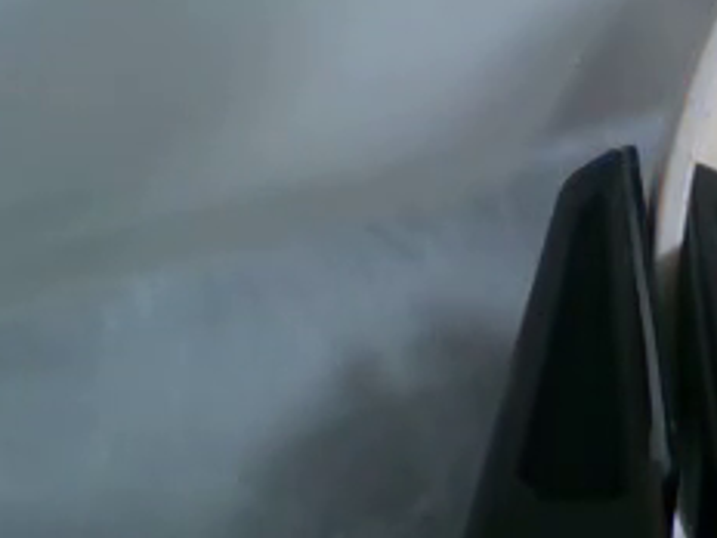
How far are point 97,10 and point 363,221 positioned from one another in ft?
1.61

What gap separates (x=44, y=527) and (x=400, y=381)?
0.26 meters

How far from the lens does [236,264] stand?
0.78 metres

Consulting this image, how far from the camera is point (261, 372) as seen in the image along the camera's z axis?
0.77 m

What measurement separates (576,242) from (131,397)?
693 mm

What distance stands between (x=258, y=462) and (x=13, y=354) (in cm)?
18.0

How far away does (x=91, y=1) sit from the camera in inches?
12.03

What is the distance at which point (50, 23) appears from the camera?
312 mm

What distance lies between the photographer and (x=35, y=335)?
76.3 centimetres

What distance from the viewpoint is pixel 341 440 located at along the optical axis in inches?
30.34

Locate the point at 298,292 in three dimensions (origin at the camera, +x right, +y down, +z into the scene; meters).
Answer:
(-0.040, 0.017, 0.782)

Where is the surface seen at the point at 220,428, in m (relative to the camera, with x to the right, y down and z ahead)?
(-0.092, 0.113, 0.765)

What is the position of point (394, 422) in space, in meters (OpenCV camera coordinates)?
(0.030, 0.114, 0.775)

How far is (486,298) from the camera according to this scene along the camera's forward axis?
0.79 m

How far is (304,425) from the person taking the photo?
770 millimetres

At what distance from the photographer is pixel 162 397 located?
0.77m
